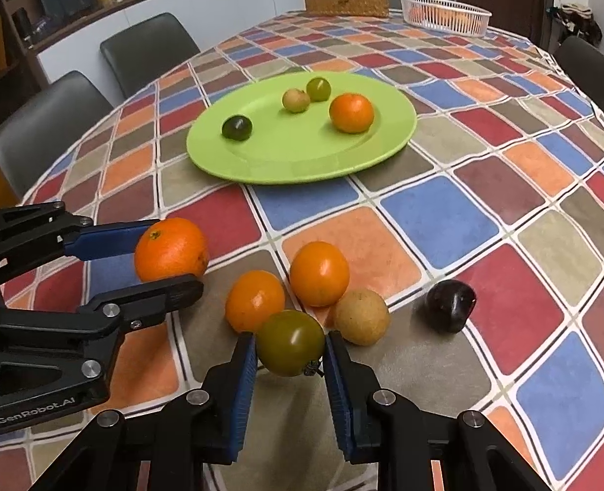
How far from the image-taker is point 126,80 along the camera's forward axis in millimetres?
803

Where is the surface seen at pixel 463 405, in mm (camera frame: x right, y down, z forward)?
(82, 79, 121)

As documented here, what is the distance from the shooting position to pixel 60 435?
0.403ft

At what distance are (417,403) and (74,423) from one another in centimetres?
20.7

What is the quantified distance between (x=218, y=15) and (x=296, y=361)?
1648 mm

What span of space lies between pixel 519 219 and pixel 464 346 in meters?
0.117

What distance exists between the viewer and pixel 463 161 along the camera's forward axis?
0.762ft

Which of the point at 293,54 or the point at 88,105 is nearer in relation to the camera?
the point at 293,54

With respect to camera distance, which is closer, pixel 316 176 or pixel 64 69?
pixel 316 176

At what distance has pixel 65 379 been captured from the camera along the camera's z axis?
0.066 meters

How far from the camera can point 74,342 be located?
3.22 inches

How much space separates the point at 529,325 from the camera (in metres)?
0.139

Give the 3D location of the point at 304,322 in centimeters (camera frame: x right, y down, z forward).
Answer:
(0.1, 3.0, 11.7)

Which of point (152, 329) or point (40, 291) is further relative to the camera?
point (40, 291)

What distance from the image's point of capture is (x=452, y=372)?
13.3 centimetres

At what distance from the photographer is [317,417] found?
0.130 metres

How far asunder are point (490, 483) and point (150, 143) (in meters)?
0.405
